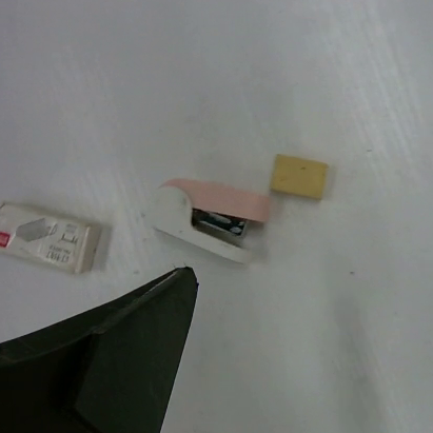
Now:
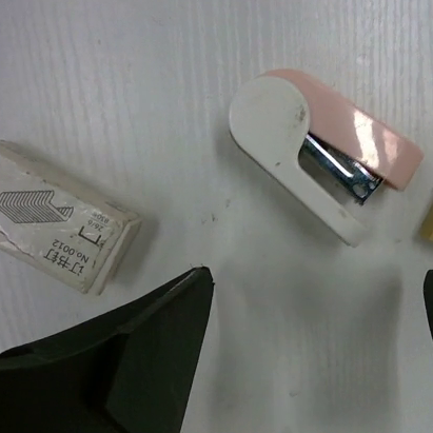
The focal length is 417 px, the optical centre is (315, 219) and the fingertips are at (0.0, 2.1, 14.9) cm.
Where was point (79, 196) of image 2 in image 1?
[59, 217]
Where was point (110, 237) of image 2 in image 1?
[79, 236]
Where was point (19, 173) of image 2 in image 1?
[26, 214]
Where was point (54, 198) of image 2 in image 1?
[46, 222]
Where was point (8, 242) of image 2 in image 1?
[25, 253]
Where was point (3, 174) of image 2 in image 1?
[18, 216]
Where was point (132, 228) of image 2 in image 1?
[92, 229]
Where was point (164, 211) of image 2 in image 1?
[115, 222]
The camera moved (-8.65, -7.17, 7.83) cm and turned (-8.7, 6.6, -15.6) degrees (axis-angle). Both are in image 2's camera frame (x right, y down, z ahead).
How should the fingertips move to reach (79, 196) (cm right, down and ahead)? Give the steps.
In image 1: (59, 217)
Lens distortion: small
Corrected for the turn = (59, 217) rotated by (8.7, -6.6, 15.6) degrees = (0, 67)
Disparity in y = 67 - 196 = -129 px
Pixels from centre = 67 - 219 = -152 px
Depth = (focal length × move down - pixels from centre × move ahead) / disparity = (417 × (-7.17) - (-152) × 7.83) / (-129) = (-2989.89 - (-1190.16)) / (-129) = -1799.73 / (-129) = 14.0 cm
Right of the camera = (x - centre x) × depth / focal length = (79 - 315) × 14.0 / 417 = -7.9 cm
Down from the camera = (y - centre y) × depth / focal length = (196 - 219) × 14.0 / 417 = -0.8 cm
From the fingertips = (right, down, depth) - fingertips = (-7.9, -0.8, 14.0) - (0.0, 2.1, 14.9) = (-7.9, -2.9, -0.9) cm
If I closed now, would that point be between the fingertips? no
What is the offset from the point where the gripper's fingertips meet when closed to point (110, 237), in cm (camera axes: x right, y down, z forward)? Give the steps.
In image 1: (79, 236)
Lens distortion: small
Corrected for the turn = (79, 236) rotated by (8.7, -6.6, 15.6) degrees = (20, 95)
Disparity in y = 95 - 237 = -142 px
Pixels from centre = 95 - 219 = -124 px
Depth = (focal length × move down - pixels from centre × move ahead) / disparity = (417 × (-7.17) - (-124) × 7.83) / (-142) = (-2989.89 - (-970.92)) / (-142) = -2018.97 / (-142) = 14.2 cm
Right of the camera = (x - centre x) × depth / focal length = (110 - 315) × 14.2 / 417 = -7.0 cm
Down from the camera = (y - centre y) × depth / focal length = (237 - 219) × 14.2 / 417 = 0.6 cm
From the fingertips = (right, down, depth) - fingertips = (-7.0, 0.6, 14.2) - (0.0, 2.1, 14.9) = (-7.0, -1.5, -0.7) cm
If I closed now, would that point be between the fingertips? no
